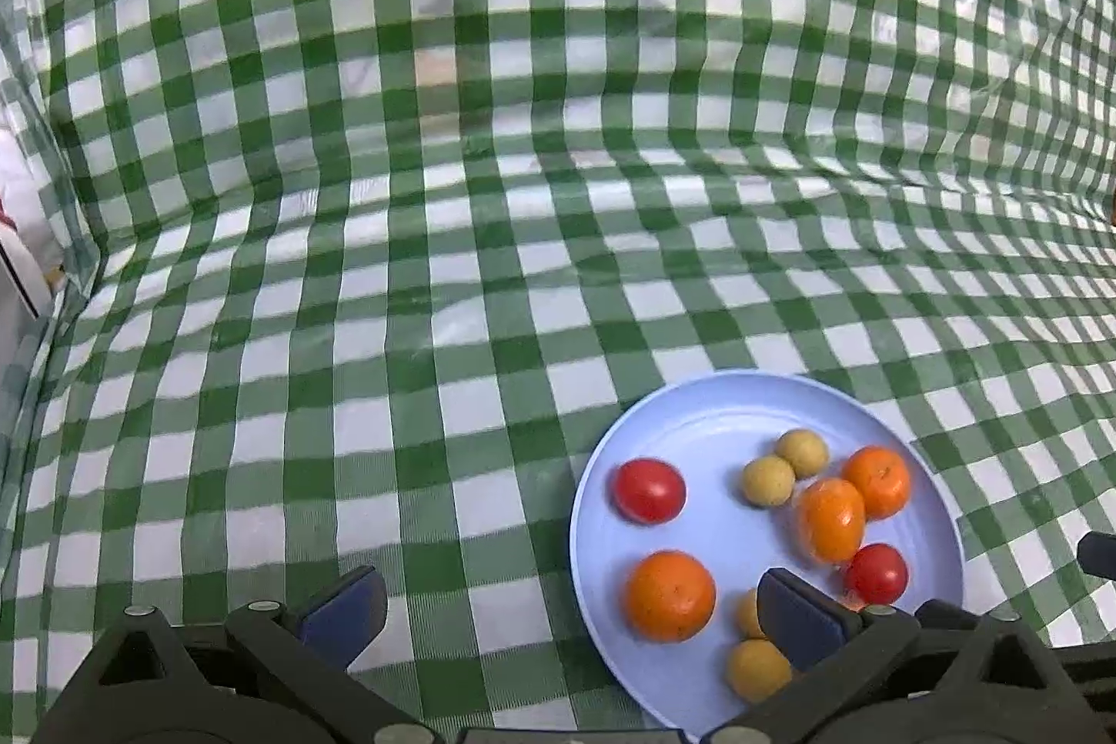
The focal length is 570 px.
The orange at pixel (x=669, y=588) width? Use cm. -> ~3.8 cm
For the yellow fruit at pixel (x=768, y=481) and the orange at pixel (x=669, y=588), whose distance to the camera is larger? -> The yellow fruit
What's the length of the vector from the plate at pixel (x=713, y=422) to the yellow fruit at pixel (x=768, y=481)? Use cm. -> ~4.8 cm
